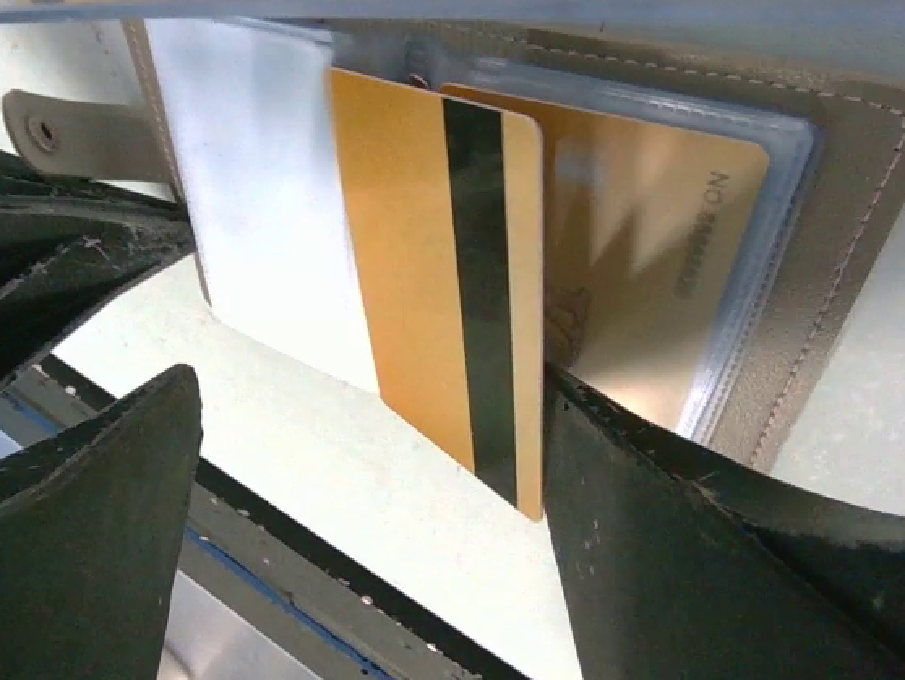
| lateral correction for the grey-taupe card holder near x=876, y=197 | 8 cm to the right |
